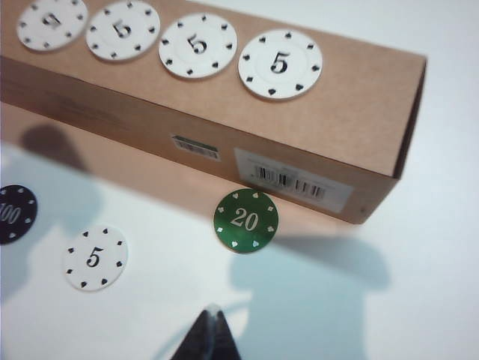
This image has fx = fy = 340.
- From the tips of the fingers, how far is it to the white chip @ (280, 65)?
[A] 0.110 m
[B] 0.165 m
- A
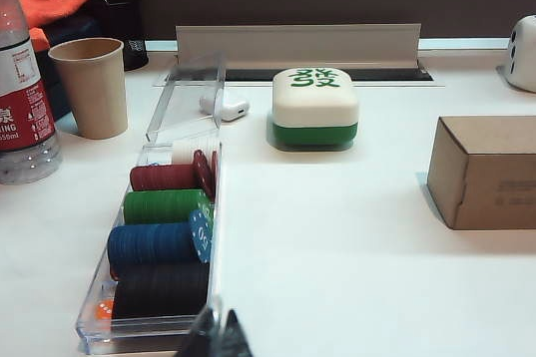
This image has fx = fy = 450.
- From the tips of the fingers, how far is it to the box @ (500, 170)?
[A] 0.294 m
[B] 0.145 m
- A
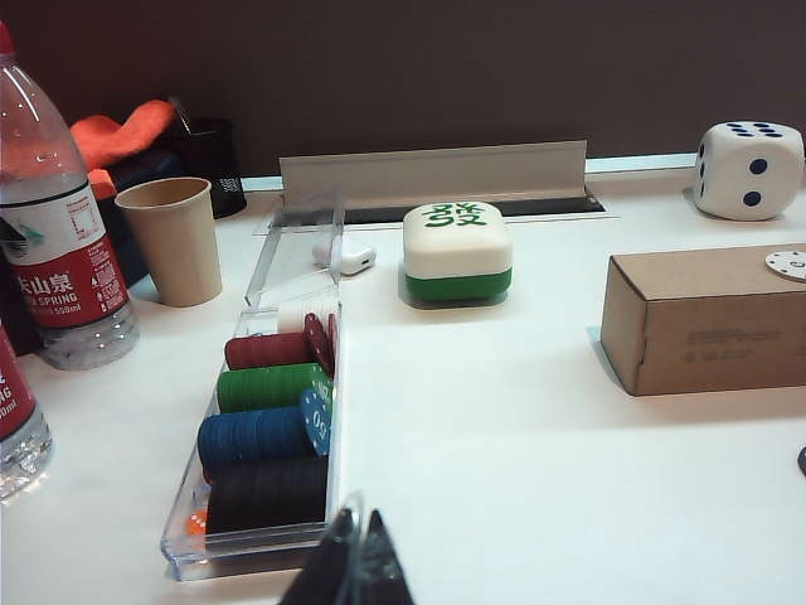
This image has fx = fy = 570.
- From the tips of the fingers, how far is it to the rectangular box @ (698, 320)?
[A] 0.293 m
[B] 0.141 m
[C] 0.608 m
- A
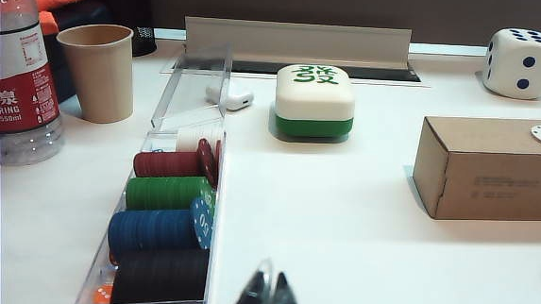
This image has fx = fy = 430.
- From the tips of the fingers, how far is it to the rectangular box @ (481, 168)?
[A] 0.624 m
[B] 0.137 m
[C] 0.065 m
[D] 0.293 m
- D
